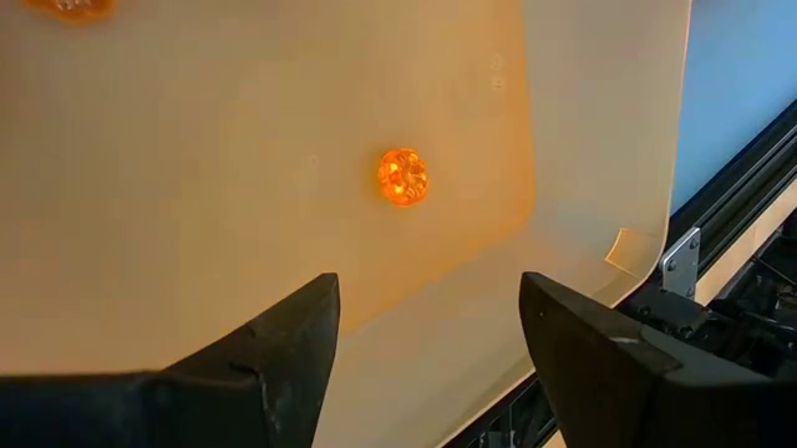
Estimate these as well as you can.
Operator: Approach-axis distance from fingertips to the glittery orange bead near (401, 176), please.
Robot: 7.0 cm
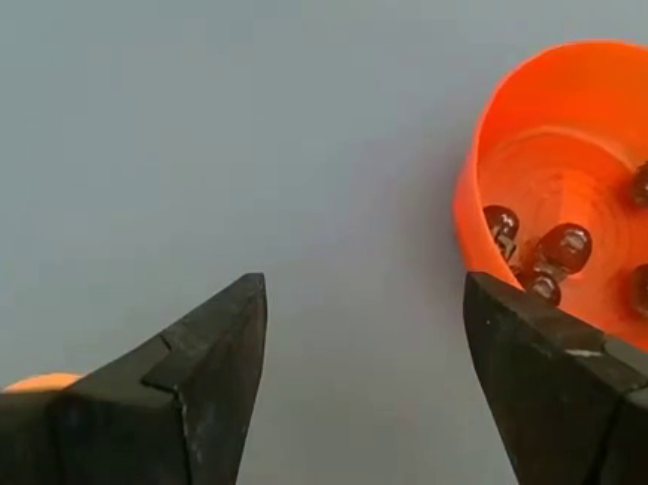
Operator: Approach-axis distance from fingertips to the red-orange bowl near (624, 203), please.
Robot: 9.7 cm
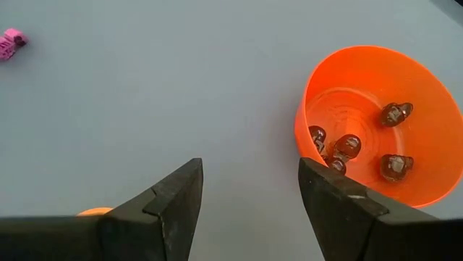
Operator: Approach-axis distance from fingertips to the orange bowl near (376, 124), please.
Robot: 9.6 cm
